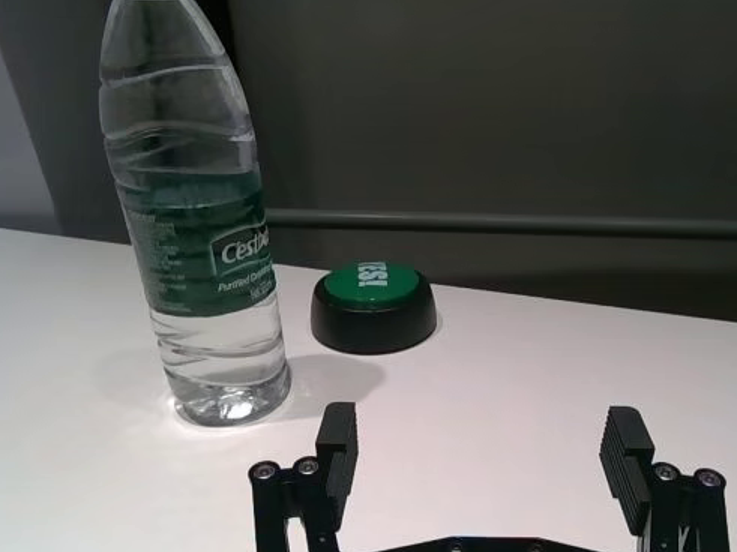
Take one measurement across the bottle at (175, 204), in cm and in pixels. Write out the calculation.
Actual size ≈ 6.0 cm
Edge pixels: (124, 216), (262, 185)
Size in the image = √((262 - 124)² + (216 - 185)²) = 141 px
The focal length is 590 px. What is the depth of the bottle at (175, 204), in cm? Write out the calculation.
Depth = focal length × actual size / size in the image = 590 × 6.0 / 141 = 25.1 cm
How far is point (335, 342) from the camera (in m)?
0.37
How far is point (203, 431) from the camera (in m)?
0.30
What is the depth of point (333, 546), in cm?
12.5
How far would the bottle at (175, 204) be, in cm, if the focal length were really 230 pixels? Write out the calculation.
Depth = focal length × actual size / size in the image = 230 × 6.0 / 141 = 9.8 cm
